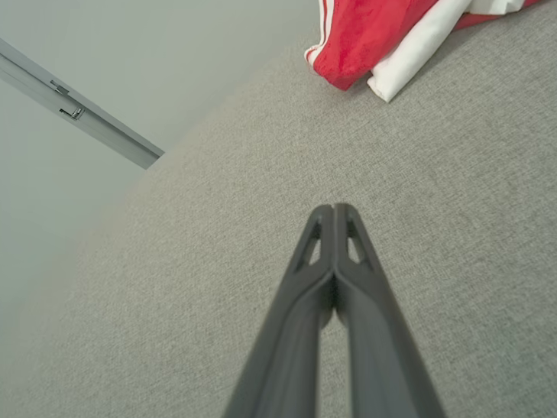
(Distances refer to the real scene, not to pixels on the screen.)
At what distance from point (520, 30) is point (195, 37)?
24.35 inches

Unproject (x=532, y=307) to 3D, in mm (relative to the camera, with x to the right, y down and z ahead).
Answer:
(92, 36, 129)

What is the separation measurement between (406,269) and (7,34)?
796 millimetres

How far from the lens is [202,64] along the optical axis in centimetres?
71.8

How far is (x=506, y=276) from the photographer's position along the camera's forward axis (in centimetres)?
13.8

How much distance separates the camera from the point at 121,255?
374mm

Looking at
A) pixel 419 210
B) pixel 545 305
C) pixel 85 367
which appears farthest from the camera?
pixel 85 367

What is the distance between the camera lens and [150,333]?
27.6 cm

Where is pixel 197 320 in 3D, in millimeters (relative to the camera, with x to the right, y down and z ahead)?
(-49, 69, 246)

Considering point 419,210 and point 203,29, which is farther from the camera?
point 203,29

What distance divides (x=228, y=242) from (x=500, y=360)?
17.2 cm

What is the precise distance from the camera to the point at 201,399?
219 mm

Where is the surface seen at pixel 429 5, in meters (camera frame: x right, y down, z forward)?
(0.085, -0.115, 0.197)

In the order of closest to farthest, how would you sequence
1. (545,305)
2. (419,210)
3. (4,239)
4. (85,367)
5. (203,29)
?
(545,305) < (419,210) < (85,367) < (203,29) < (4,239)

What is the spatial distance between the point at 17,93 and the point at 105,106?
0.152m

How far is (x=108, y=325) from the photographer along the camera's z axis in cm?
32.6

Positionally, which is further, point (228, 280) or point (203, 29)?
point (203, 29)

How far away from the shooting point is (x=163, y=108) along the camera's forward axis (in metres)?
0.780

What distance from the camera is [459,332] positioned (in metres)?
0.142

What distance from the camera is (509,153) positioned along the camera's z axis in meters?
0.155

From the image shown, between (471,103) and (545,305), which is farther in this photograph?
(471,103)

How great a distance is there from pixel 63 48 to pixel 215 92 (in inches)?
10.76

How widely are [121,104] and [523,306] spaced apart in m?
0.792
